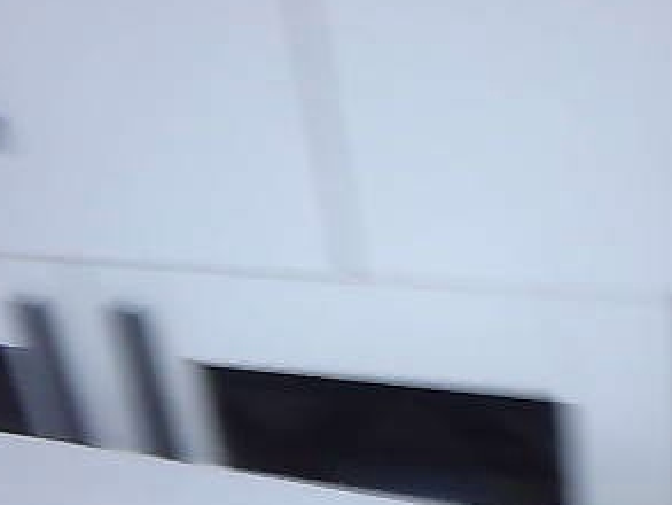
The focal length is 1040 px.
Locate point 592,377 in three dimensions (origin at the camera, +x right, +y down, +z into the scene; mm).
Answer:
(149, 73, 595)

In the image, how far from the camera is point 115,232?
700 mm

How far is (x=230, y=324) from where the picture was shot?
69.6 centimetres

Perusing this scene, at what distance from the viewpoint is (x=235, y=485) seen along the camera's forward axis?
656 mm

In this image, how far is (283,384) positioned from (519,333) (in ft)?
0.58

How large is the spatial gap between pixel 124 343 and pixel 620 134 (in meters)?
0.38

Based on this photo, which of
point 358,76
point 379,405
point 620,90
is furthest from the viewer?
point 379,405

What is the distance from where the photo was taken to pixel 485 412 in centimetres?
64.0

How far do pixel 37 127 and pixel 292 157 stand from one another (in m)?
0.18

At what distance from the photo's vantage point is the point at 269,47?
0.59 meters

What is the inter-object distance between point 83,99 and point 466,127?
0.807 feet

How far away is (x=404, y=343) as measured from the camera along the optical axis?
64.2 centimetres

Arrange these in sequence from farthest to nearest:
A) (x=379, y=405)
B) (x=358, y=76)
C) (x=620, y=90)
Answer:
1. (x=379, y=405)
2. (x=358, y=76)
3. (x=620, y=90)

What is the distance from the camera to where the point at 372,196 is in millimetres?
605

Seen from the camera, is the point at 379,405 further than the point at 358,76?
Yes

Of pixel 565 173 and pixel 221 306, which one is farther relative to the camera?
pixel 221 306

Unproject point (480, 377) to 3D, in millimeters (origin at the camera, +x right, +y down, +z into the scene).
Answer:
(88, 76, 630)

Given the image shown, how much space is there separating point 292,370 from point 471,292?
14.7 centimetres

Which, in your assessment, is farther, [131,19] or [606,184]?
[131,19]

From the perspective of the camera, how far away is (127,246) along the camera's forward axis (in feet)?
2.30

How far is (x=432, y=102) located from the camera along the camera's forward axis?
1.847ft

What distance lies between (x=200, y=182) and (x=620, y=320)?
0.27 metres

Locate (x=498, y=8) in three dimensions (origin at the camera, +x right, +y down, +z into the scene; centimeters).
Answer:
(8.2, -12.4, 52.5)
